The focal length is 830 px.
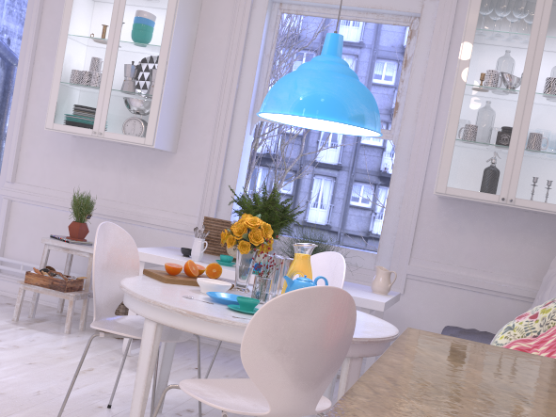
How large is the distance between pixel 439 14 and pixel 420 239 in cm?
142

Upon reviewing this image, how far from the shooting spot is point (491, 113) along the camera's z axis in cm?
487

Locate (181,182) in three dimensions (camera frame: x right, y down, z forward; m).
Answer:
(-0.67, -0.18, 5.76)

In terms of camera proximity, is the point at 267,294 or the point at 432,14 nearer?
the point at 267,294

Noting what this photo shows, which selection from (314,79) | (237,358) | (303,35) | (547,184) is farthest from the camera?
(303,35)

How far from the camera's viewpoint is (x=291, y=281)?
3.34 metres

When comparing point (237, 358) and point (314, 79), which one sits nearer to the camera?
point (314, 79)

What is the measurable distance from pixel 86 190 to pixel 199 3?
60.8 inches

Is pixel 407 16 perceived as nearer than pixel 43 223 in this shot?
Yes

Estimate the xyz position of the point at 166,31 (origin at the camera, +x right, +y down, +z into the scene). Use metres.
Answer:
(-0.72, -1.14, 5.39)

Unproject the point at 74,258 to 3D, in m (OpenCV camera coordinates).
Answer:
(-1.47, 0.36, 5.95)

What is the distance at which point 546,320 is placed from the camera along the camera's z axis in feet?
10.6

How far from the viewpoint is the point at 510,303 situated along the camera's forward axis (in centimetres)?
519

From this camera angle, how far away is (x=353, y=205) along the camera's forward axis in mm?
8824

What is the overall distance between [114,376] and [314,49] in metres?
2.65

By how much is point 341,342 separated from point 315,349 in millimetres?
127

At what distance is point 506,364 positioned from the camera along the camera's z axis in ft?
5.14

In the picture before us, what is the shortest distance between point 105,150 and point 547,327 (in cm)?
362

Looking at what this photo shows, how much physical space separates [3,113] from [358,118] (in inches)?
176

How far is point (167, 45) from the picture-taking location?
5380mm

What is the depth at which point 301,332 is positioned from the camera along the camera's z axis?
7.90 feet

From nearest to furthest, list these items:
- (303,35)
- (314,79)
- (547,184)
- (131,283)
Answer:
(131,283), (314,79), (547,184), (303,35)

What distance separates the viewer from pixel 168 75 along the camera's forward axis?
542 centimetres
